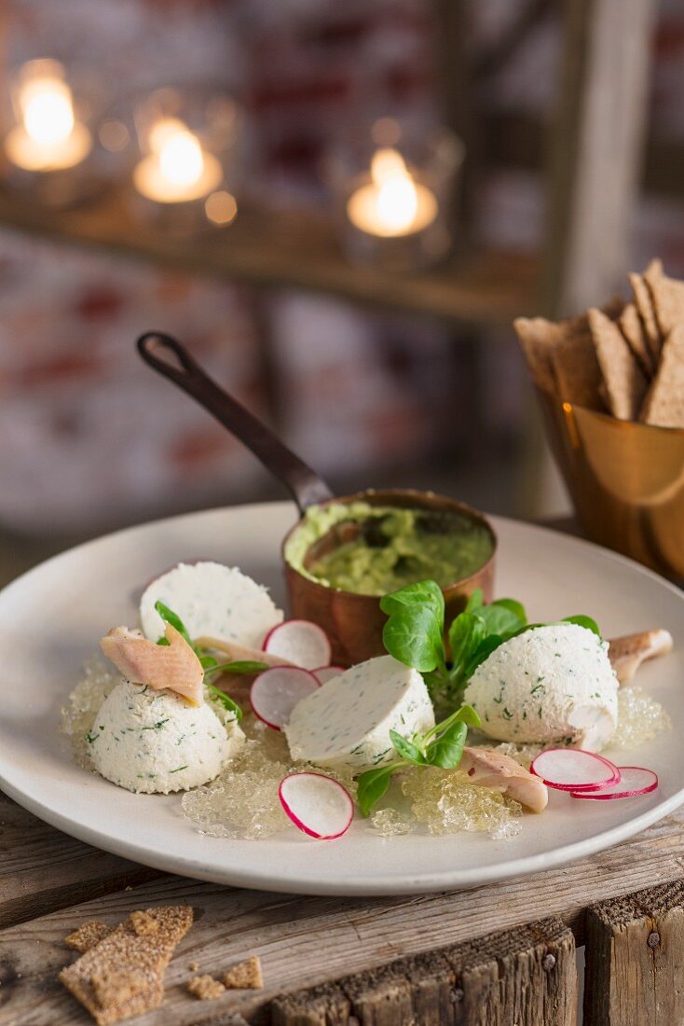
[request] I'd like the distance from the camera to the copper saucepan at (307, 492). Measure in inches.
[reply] 29 in.
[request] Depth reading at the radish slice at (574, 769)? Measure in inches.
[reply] 24 in.
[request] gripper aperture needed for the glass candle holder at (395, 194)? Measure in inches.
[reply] 3 in.
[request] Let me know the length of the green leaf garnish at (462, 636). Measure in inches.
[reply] 3 in.
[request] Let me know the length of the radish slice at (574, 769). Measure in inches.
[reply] 1 in.
